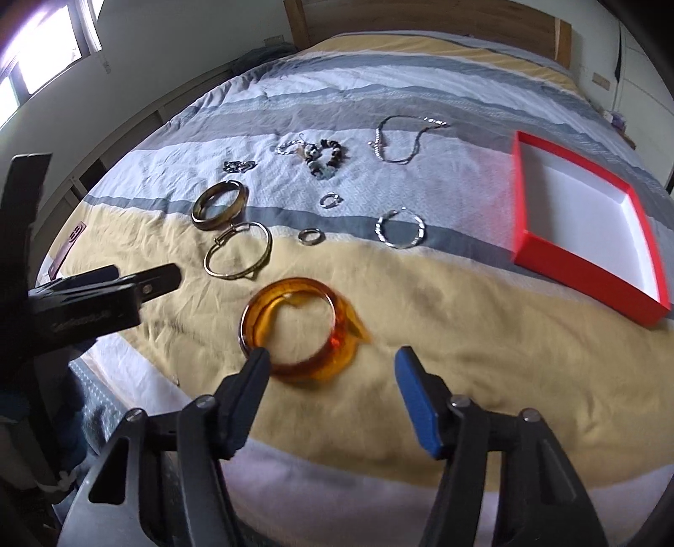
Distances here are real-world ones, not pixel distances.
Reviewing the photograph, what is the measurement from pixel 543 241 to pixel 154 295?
0.267 m

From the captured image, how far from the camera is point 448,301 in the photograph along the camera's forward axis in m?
0.164

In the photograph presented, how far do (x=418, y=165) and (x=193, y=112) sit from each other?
78.1cm

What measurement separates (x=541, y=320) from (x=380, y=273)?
13.2 cm

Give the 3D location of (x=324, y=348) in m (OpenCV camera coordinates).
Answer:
(-0.005, 0.040, 0.155)

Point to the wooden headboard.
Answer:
[421, 16]

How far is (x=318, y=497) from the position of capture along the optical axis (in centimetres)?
11.1

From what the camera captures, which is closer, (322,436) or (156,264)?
(322,436)

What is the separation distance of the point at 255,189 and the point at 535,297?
0.301 m

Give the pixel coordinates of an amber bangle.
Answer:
(297,332)

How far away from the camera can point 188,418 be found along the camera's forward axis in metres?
0.062

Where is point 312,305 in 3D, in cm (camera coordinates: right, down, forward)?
(-1.5, 1.5, 18.3)

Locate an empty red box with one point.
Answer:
(590,227)

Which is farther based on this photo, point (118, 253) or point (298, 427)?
point (118, 253)

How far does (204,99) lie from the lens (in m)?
0.654

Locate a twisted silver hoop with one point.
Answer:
[400,230]

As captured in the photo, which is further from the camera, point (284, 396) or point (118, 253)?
point (118, 253)

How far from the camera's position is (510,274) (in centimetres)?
17.2

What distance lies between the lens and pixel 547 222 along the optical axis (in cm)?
19.2

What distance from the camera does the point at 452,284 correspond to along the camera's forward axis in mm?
171

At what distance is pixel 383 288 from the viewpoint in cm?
17.8
